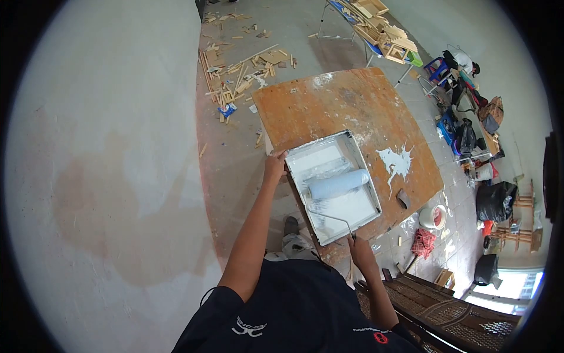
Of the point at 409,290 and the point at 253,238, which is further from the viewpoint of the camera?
the point at 409,290

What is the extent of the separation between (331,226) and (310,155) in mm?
278

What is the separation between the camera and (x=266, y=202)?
0.459 meters

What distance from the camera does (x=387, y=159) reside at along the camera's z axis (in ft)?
2.312

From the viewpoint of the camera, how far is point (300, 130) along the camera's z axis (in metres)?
0.714

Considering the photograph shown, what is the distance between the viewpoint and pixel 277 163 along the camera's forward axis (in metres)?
0.542

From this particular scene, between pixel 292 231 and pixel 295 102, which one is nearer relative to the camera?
pixel 295 102

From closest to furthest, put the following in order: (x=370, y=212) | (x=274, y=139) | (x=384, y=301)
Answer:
(x=384, y=301) → (x=370, y=212) → (x=274, y=139)

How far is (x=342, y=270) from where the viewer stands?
50.79 inches

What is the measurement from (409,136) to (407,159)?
0.429 ft

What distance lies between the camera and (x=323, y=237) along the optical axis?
0.608 meters

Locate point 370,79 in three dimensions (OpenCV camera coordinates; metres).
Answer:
(0.484, -0.533, 0.802)

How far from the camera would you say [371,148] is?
2.340ft

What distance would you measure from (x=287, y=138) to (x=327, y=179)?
0.738ft

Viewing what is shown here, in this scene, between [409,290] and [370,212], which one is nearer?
[370,212]

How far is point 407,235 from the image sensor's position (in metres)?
1.411

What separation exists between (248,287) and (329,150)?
0.566 m

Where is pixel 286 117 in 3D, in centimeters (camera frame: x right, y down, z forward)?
(2.0, -24.6, 72.4)

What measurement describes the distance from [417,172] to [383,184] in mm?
238

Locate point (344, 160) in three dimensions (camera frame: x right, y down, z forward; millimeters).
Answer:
(245, -61, 674)

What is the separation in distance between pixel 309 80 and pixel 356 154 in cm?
42.9

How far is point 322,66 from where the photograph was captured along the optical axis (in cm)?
170.0

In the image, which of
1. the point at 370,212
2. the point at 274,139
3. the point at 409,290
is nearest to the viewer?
the point at 370,212
